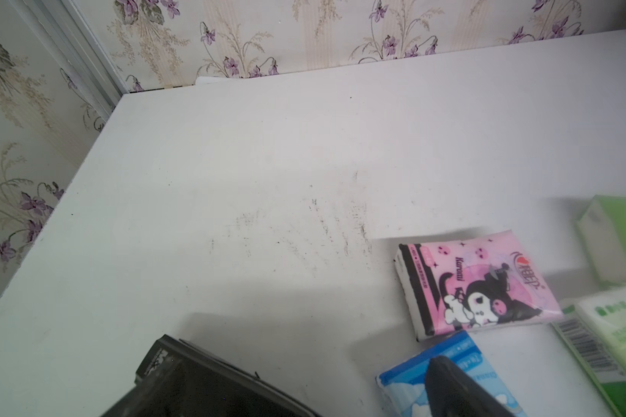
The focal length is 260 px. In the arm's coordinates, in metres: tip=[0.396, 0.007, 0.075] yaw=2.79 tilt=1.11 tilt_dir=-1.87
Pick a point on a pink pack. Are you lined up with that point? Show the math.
Pink pack: at (475, 291)
Going straight down, the gripper lands at: (318, 390)
Offset right in the image ≈ 0.092 m
Offset up in the image ≈ 0.041 m
Image right, in the arm's axes = (cos(yaw), sin(yaw)) = (cos(2.79), sin(2.79)) = (-0.939, 0.344)
Image up, in the arm's axes = (-sin(yaw), cos(yaw)) = (-0.344, -0.939)
Move = offset right × image right + offset up × image up = 0.092 × (-0.939, 0.344) + 0.041 × (-0.344, -0.939) = (-0.100, -0.007) m
Target = tip + move = (0.396, 0.007) + (-0.100, -0.007) = (0.296, 0.000) m
Length of the move = √((-0.100)² + (-0.007)²) = 0.100 m
Lined up (within 0.02 m)? 0.100 ≥ 0.02, so no
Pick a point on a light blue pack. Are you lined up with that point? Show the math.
Light blue pack: at (400, 390)
Going straight down, the gripper lands at: (318, 390)
Offset right in the image ≈ 0.042 m
Offset up in the image ≈ -0.003 m
Image right, in the arm's axes = (cos(yaw), sin(yaw)) = (cos(2.79), sin(2.79)) = (-0.939, 0.344)
Image up, in the arm's axes = (-sin(yaw), cos(yaw)) = (-0.344, -0.939)
Move = offset right × image right + offset up × image up = 0.042 × (-0.939, 0.344) + (-0.003) × (-0.344, -0.939) = (-0.038, 0.017) m
Target = tip + move = (0.396, 0.007) + (-0.038, 0.017) = (0.358, 0.024) m
Length of the move = √((-0.038)² + 0.017²) = 0.042 m
Lined up (within 0.02 m)? 0.042 ≥ 0.02, so no
